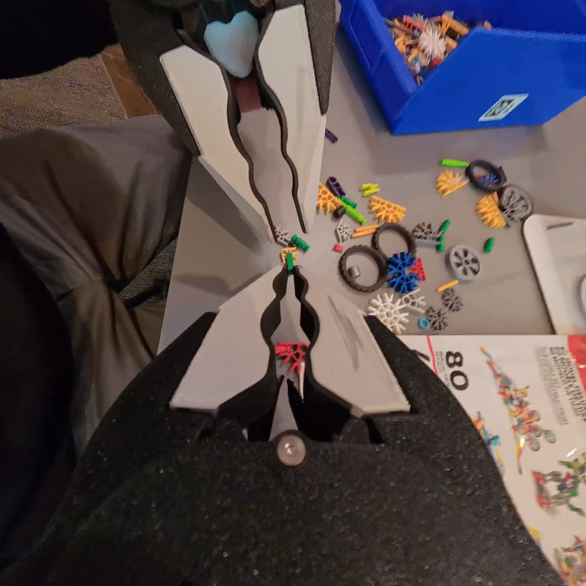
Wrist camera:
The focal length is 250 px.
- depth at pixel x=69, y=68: 1.041 meters
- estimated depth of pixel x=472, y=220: 0.272 meters
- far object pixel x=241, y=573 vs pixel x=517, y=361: pixel x=517, y=361
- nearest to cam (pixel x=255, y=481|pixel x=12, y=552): pixel x=255, y=481
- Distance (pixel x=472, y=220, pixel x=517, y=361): 0.151 meters
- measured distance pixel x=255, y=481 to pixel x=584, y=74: 0.475 meters
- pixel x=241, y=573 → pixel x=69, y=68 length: 1.695 meters
